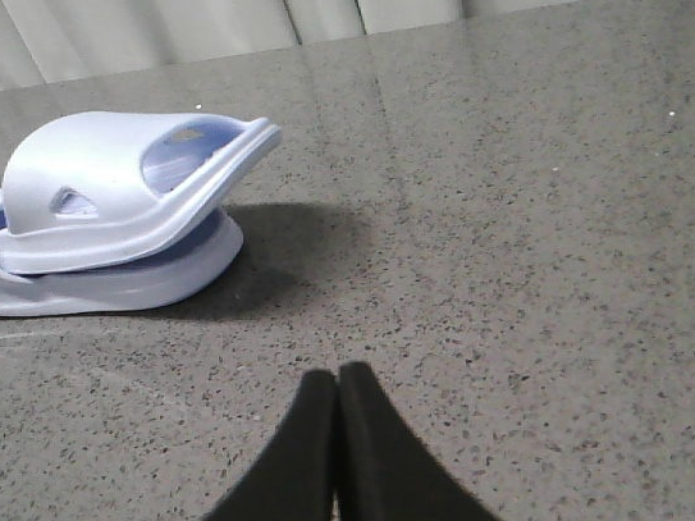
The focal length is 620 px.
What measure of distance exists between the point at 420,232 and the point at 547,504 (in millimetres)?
159

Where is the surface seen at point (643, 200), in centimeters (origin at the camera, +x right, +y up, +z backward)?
(14.0, 2.9, -30.0)

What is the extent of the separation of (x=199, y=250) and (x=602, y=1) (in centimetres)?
39.0

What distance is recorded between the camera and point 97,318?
34.6 cm

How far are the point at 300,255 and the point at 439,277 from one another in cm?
8.3

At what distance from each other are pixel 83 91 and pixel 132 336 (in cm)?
49.1

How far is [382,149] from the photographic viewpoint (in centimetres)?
41.2

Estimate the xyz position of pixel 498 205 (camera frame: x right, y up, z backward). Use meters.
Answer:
(0.079, 0.029, -0.328)

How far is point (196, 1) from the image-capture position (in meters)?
0.65

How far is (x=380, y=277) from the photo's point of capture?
0.31 meters

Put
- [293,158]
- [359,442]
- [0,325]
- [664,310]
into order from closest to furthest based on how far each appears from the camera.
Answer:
[359,442] < [664,310] < [0,325] < [293,158]

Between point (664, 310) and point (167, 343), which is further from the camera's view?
point (167, 343)

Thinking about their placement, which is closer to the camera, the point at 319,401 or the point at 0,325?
the point at 319,401

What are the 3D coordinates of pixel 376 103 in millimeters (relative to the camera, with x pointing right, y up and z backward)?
(22, 119, -471)

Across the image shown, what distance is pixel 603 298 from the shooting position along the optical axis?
259 millimetres

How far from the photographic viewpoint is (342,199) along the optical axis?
0.37m

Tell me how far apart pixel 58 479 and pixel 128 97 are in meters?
0.48

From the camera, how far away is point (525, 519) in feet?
0.65

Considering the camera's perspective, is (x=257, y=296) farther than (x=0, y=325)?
No

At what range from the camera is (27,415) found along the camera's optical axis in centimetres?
29.9

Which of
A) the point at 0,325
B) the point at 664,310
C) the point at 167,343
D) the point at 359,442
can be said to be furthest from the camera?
the point at 0,325

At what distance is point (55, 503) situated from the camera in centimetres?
25.3

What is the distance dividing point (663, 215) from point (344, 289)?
15.0cm
